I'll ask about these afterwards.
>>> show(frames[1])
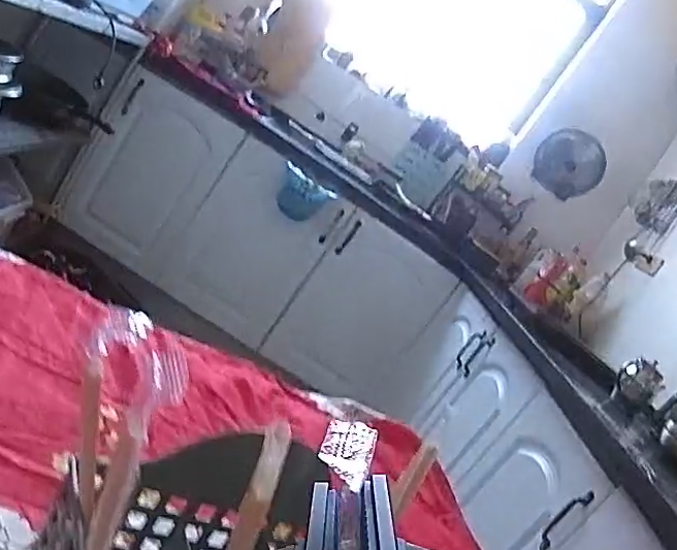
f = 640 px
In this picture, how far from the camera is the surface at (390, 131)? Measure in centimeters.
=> 245 centimetres.
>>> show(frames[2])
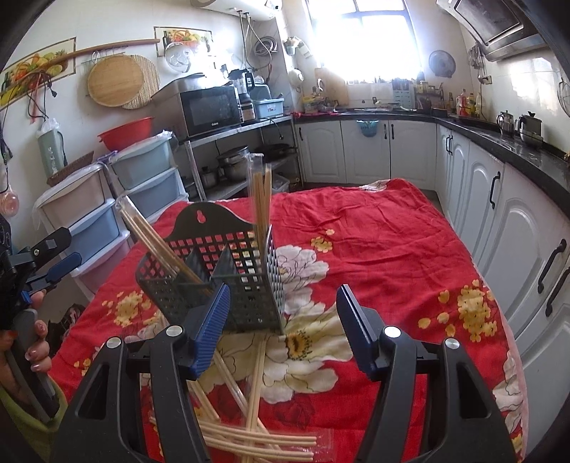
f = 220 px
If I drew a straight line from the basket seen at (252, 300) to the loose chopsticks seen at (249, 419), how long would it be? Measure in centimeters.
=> 13 centimetres.
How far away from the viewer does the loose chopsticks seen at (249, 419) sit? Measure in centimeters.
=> 16 centimetres.
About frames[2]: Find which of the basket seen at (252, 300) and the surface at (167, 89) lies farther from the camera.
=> The surface at (167, 89).
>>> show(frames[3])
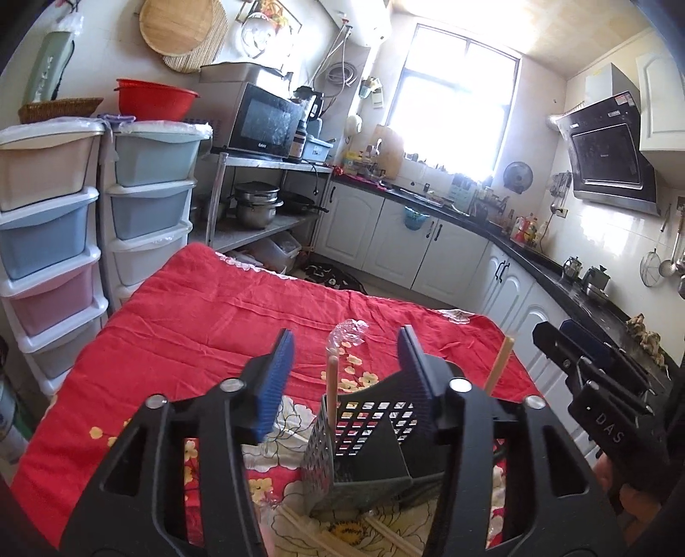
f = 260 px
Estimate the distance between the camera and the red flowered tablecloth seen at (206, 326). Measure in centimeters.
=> 35 centimetres.
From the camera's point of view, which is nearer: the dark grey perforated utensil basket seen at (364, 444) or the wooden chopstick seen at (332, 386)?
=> The wooden chopstick.
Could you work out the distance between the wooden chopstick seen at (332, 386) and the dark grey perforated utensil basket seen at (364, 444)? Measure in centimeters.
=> 14 centimetres.
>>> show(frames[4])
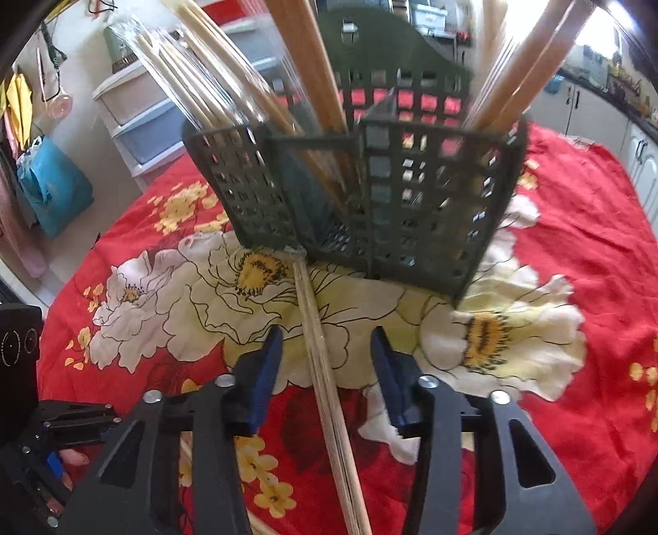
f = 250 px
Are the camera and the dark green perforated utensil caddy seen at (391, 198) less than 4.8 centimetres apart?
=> No.
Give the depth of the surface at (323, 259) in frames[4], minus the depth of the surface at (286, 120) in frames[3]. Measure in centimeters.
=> -81 centimetres.
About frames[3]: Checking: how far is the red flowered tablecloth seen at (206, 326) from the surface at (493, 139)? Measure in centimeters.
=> 261 centimetres.
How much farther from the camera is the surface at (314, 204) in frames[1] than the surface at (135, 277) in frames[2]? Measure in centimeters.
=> 164 centimetres.
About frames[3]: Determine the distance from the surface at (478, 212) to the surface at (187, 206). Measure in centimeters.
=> 212 centimetres.
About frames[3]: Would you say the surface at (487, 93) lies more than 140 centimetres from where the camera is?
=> Yes.
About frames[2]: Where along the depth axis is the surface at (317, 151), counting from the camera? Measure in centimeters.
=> 185 centimetres.
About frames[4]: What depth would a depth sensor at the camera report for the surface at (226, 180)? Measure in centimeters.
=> 14 centimetres.
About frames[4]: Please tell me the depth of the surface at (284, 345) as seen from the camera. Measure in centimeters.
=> 14 centimetres.
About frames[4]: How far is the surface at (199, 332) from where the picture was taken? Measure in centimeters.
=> 15 centimetres.
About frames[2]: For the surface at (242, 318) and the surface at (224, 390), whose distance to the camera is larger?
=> The surface at (242, 318).
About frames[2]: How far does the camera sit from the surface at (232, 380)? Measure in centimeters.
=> 20 centimetres.
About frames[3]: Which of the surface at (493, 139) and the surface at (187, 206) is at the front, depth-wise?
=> The surface at (187, 206).
